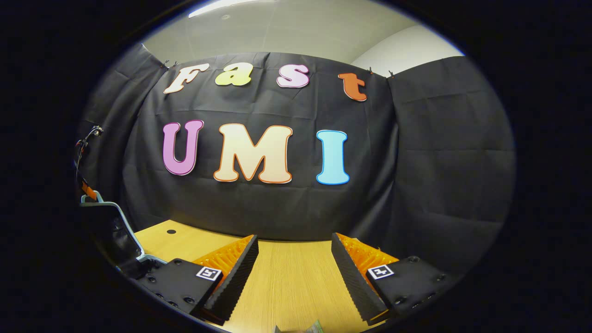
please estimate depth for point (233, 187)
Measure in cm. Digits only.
60.8

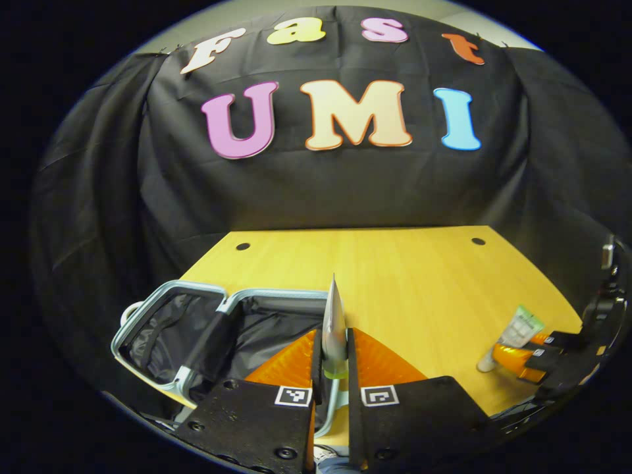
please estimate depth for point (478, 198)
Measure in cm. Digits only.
59.9

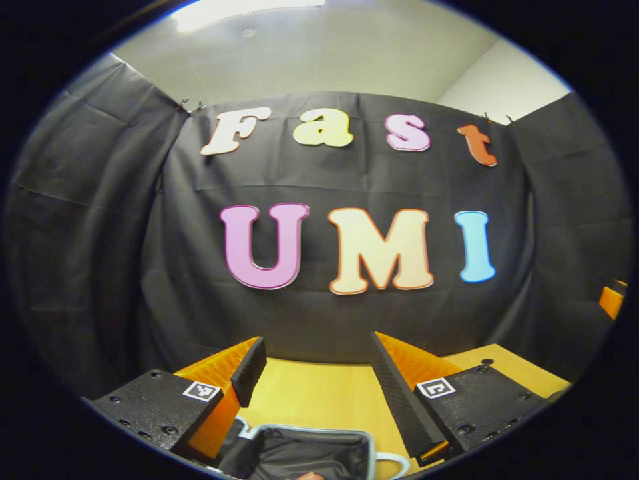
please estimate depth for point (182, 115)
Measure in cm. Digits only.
74.8

